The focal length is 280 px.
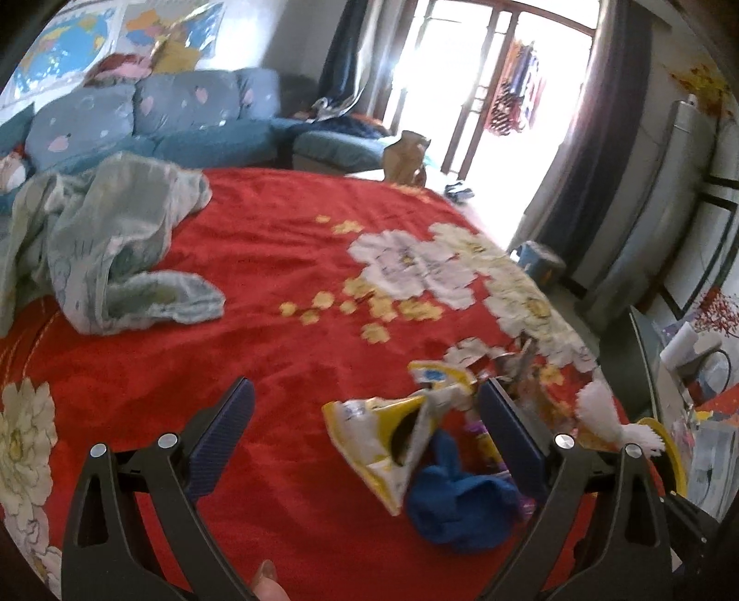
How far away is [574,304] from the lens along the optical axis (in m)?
1.625

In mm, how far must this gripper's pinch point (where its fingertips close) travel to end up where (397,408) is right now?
42

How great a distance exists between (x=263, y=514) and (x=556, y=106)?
9.965 ft

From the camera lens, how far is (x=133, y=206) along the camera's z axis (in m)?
0.199

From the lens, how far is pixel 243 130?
1556mm

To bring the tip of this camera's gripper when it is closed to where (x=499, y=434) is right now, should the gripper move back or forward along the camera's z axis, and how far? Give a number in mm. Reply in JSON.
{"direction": "back", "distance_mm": 43}

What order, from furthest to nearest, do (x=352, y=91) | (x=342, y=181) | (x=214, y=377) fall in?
(x=352, y=91) > (x=342, y=181) > (x=214, y=377)

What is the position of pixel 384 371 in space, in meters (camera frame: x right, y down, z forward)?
(0.012, 0.051, 0.211)

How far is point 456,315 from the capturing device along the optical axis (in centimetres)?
28.5

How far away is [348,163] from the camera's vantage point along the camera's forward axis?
1542 millimetres

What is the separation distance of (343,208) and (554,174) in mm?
1838

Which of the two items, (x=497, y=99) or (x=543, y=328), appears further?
(x=497, y=99)

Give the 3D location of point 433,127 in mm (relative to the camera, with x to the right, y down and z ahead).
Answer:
(595, -1585, 2159)

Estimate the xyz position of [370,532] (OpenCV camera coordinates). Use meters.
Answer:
(0.001, 0.124, 0.118)

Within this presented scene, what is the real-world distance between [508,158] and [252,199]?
9.065ft

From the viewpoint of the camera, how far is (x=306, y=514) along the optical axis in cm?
11.9

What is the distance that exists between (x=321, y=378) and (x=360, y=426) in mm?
53

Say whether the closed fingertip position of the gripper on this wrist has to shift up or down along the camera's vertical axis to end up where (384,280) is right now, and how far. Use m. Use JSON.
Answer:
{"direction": "up", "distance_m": 0.060}

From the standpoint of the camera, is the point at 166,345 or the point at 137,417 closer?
the point at 137,417

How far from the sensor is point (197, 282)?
0.223 metres

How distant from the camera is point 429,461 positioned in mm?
159

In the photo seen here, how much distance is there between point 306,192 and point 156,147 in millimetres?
1483

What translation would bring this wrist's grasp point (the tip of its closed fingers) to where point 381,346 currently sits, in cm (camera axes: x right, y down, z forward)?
(1.1, 0.0, 9.9)

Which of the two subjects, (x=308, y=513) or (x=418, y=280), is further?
(x=418, y=280)

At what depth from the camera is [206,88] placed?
4.973ft

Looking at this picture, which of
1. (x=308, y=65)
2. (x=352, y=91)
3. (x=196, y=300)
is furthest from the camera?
(x=308, y=65)

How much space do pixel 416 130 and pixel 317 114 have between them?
3.032 ft
